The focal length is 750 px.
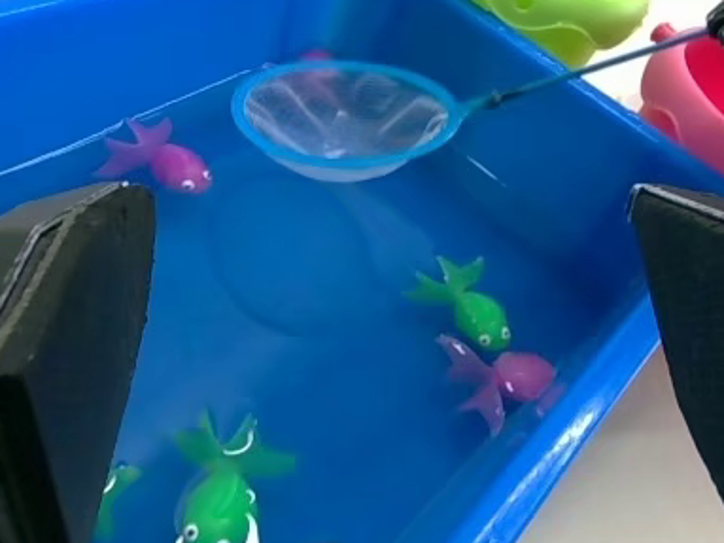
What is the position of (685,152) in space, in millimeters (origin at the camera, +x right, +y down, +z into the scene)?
(115, -43, 263)

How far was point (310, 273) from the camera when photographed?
259mm

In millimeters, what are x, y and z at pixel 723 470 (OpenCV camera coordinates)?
(38, 21, 79)

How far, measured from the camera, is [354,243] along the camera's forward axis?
277mm

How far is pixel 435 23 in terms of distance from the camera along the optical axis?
0.299m

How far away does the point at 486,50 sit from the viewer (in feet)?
0.954

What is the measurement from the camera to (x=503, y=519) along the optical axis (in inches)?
5.70

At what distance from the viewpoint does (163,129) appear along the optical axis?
0.878 ft

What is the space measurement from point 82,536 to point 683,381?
68 millimetres

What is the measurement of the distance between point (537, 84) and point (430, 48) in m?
0.052

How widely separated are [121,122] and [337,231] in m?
0.087

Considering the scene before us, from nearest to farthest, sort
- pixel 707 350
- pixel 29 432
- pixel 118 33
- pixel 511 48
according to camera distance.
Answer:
pixel 29 432, pixel 707 350, pixel 118 33, pixel 511 48

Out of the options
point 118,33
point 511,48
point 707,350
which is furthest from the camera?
point 511,48

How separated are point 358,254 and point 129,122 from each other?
3.70 inches

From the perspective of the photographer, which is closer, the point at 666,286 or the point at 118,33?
the point at 666,286

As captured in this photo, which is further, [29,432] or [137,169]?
[137,169]

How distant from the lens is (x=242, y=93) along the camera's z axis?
25.6 cm

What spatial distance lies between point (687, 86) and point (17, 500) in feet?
0.888

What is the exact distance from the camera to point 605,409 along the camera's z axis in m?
0.172

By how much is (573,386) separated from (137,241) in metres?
0.118

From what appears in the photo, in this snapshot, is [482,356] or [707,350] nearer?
[707,350]

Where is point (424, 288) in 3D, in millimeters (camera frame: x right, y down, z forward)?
(22, 6, 269)

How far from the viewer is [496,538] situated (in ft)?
0.464
